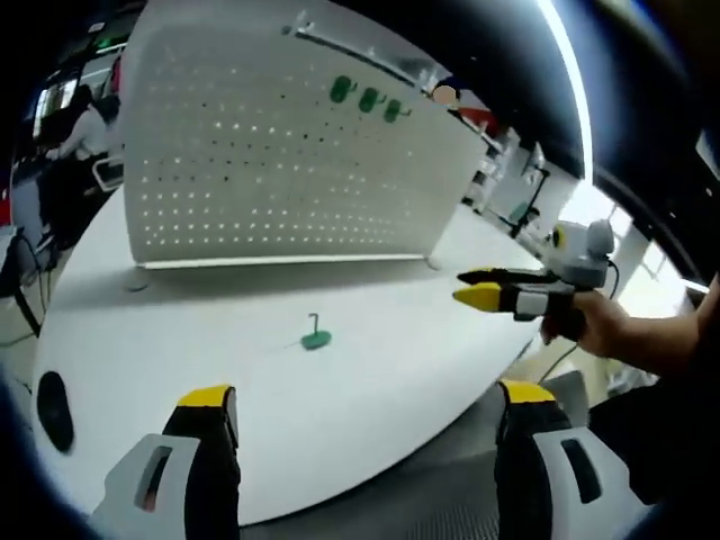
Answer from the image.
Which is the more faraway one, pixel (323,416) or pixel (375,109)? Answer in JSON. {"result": "pixel (375,109)"}
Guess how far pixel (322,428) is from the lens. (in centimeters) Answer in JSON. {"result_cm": 22.6}
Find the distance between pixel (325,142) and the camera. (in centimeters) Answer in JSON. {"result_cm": 32.1}
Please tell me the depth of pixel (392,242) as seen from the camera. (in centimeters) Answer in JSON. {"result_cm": 56.0}
